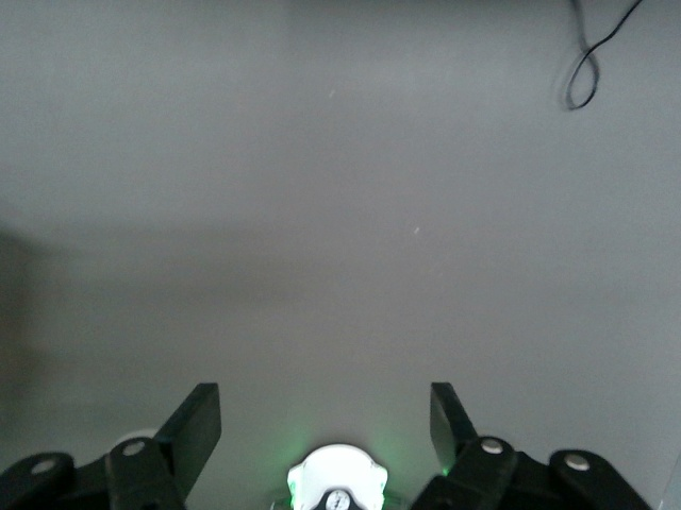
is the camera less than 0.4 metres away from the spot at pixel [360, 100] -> no
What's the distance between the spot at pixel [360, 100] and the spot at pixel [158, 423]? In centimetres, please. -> Somewhere around 65.8 centimetres.
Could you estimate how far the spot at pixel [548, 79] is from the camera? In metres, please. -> Close to 0.573 metres.
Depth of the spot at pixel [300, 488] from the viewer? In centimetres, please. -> Close to 73.5 centimetres.
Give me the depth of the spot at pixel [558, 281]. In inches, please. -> Its depth is about 26.7 inches.
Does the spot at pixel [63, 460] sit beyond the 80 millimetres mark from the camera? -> yes
